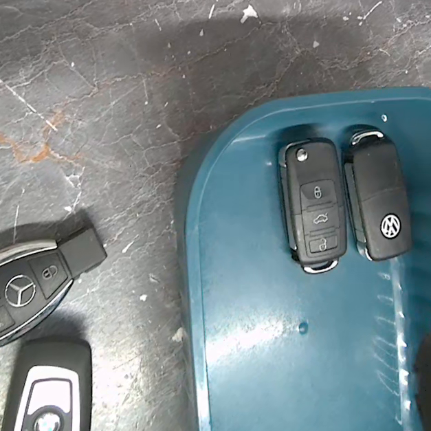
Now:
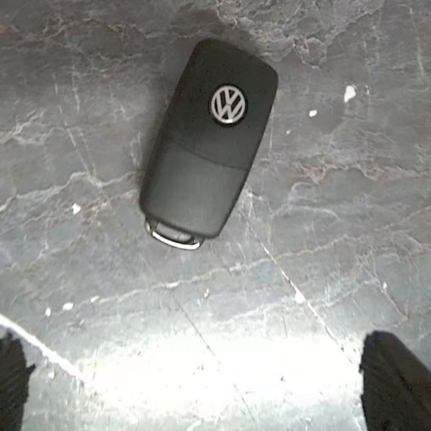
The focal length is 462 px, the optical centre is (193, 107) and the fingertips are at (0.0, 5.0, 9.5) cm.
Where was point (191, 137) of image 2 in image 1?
out of view
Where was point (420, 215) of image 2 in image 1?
[92, 5]
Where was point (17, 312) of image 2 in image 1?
out of view
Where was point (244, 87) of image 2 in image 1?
out of view
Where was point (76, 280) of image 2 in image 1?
out of view
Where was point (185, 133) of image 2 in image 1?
out of view
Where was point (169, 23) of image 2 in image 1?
out of view
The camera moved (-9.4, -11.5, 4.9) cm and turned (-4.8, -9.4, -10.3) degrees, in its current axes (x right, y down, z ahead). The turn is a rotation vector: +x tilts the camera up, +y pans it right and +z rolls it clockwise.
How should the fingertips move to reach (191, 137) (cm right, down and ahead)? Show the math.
Same point in image 1: out of view, so can't triangulate
Depth by eye ≈ 15.7 cm
Right of the camera = (x − centre x) × depth ÷ focal length = (191 − 193) × 15.7 ÷ 462 = -0.1 cm
Down from the camera = (y − centre y) × depth ÷ focal length = (137 − 107) × 15.7 ÷ 462 = 1.0 cm
Offset = (right, down, depth) − fingertips = (-0.1, 1.0, 15.7) − (0.0, 5.0, 9.5) = (-0.1, -4.0, 6.2) cm
Between the fingers? no
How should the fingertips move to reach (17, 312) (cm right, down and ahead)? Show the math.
Same point in image 1: out of view, so can't triangulate
Depth by eye ≈ 16.9 cm
Right of the camera ≈ -6.4 cm
Down from the camera ≈ 7.0 cm
Offset = (right, down, depth) − fingertips = (-6.4, 7.0, 16.9) − (0.0, 5.0, 9.5) = (-6.4, 2.0, 7.4) cm
Between the fingers? no
